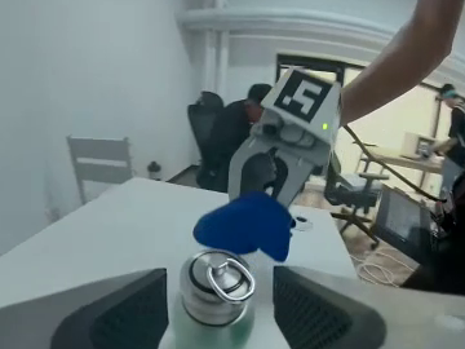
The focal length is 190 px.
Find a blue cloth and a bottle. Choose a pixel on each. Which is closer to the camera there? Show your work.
Blue cloth: at (252, 222), depth ~ 18.6 cm
Bottle: at (221, 309), depth ~ 12.2 cm
Compare the depths: 12.2 < 18.6
Closer to the camera: bottle
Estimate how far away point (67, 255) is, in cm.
26.8
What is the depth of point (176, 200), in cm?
49.2
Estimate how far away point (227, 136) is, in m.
1.214
